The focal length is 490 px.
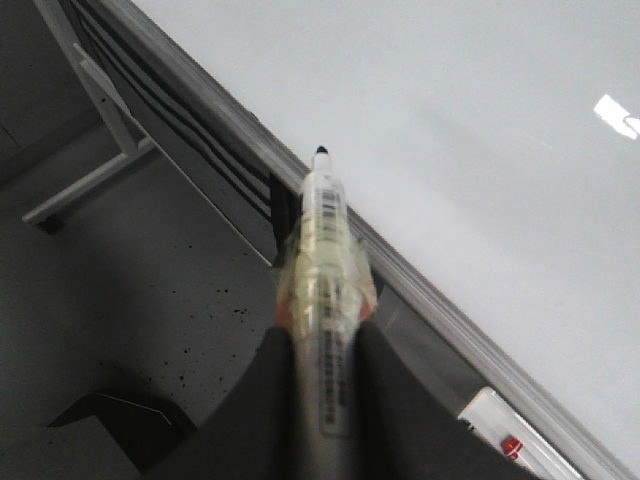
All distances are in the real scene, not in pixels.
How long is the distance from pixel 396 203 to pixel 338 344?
19.0cm

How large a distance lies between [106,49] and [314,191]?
1.867 ft

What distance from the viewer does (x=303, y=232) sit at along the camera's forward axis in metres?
0.13

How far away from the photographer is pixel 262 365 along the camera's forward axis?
0.09m

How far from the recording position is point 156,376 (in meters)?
1.11

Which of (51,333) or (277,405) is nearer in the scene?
(277,405)

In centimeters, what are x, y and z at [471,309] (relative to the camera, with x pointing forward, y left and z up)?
(27.4, -8.2, -4.4)

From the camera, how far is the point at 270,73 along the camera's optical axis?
1.029ft

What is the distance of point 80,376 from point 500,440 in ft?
3.29

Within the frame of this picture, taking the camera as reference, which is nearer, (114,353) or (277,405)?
(277,405)

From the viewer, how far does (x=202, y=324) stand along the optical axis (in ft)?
3.79

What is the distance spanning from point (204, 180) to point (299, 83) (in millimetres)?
387

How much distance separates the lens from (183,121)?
56.1 cm

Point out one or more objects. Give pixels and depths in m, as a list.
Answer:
- tape-wrapped black marker [325, 235]: 0.130 m

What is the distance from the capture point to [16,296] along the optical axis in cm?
119.1

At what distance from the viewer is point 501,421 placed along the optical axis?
0.40 metres

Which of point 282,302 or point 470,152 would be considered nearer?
point 282,302

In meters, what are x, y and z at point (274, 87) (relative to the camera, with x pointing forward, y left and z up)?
(0.315, 0.032, 0.091)
